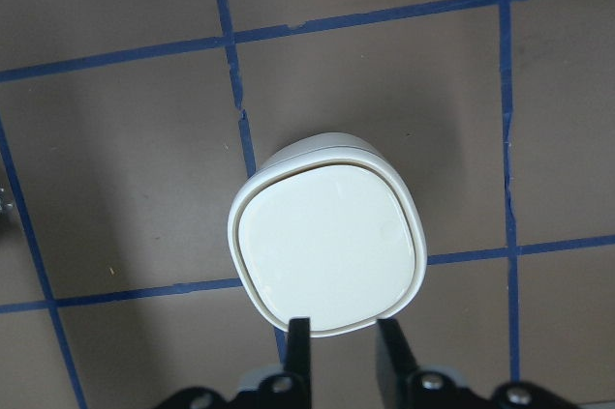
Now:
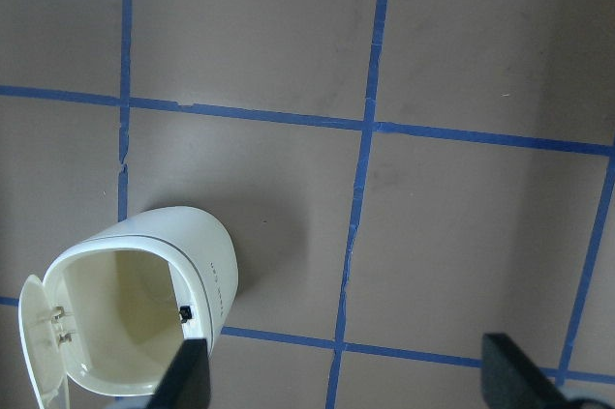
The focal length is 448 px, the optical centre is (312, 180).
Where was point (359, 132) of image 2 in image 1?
[496, 6]
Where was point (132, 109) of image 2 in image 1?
[238, 46]
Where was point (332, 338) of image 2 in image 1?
[504, 245]
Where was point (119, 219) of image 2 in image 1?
[249, 170]
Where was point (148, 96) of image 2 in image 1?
[254, 26]
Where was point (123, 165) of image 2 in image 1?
[241, 111]
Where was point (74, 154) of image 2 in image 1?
[184, 113]
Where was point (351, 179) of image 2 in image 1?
[495, 62]
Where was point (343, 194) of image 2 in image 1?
[489, 82]
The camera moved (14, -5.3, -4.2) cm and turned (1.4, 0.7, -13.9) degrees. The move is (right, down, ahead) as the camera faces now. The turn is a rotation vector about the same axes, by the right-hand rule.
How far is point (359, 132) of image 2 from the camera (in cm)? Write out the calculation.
In image 1: (496, 6)
Lens distortion: small
Corrected for the turn = (496, 6) rotated by (-1.4, -0.7, 13.9) degrees = (523, 67)
Shift in x = 523 - 359 = 164 px
Pixels from centre = 523 - 312 = 211 px
Depth = (focal length × move right - pixels from centre × move ahead) / shift = (448 × 14 - 211 × (-4.2)) / 164 = (6272 - (-886.2)) / 164 = 7158.2 / 164 = 43.6 cm
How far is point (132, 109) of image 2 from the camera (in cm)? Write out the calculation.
In image 1: (238, 46)
Lens distortion: small
Corrected for the turn = (238, 46) rotated by (-1.4, -0.7, 13.9) degrees = (266, 43)
Shift in x = 266 - 132 = 134 px
Pixels from centre = 266 - 312 = -46 px
Depth = (focal length × move right - pixels from centre × move ahead) / shift = (448 × 14 - (-46) × (-4.2)) / 134 = (6272 - 193.2) / 134 = 6078.8 / 134 = 45.4 cm
